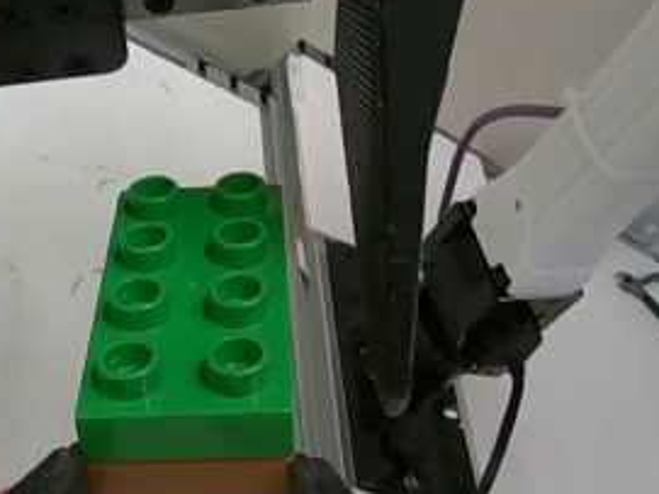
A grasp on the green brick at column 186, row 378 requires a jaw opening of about thirty-one millimetres.
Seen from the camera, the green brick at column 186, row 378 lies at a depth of one hundred forty-one millimetres.
